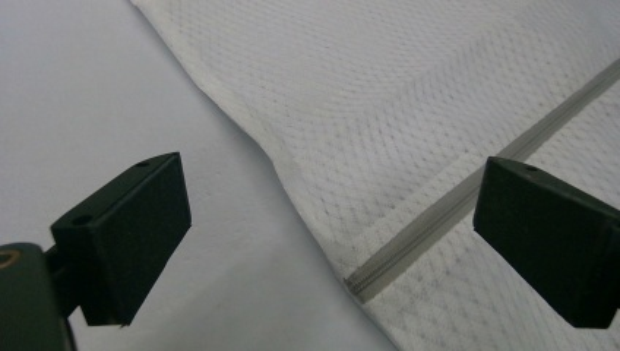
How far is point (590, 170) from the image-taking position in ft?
0.560

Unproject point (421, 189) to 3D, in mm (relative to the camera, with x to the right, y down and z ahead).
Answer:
(56, 7, 158)

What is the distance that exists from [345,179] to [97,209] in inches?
4.43

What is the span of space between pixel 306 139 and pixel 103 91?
0.122m

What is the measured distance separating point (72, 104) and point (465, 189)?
0.713 ft

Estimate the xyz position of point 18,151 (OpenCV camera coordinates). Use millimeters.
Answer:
(-147, -12, 159)

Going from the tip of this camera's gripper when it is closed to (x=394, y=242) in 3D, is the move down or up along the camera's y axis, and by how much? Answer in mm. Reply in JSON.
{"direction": "down", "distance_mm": 28}

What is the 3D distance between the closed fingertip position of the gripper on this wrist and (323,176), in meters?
0.047

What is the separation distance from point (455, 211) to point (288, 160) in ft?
0.280

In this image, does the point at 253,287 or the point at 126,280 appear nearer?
the point at 126,280

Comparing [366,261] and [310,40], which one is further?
[310,40]

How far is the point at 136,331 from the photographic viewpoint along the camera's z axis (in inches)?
4.80

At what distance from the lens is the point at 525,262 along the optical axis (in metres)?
0.080

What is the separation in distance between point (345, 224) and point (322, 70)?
103mm

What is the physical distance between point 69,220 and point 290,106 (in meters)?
0.135

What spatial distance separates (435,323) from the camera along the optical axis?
0.413ft

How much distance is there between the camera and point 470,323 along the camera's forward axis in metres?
0.126

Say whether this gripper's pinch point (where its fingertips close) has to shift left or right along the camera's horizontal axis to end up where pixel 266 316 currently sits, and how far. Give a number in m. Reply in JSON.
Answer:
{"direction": "left", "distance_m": 0.027}

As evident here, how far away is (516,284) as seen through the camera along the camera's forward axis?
0.415 feet

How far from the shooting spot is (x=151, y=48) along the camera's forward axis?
0.666 feet

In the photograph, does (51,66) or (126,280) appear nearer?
(126,280)

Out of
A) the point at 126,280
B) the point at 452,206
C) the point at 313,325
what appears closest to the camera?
the point at 126,280

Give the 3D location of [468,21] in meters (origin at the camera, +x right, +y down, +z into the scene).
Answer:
(0.116, -0.114, 0.231)

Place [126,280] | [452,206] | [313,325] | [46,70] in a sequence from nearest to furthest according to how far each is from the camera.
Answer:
[126,280]
[313,325]
[452,206]
[46,70]

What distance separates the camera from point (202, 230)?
14.3cm

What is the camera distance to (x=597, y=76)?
209 mm

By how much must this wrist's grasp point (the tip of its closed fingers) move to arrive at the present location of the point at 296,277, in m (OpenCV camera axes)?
(-0.016, 0.041, 0.024)
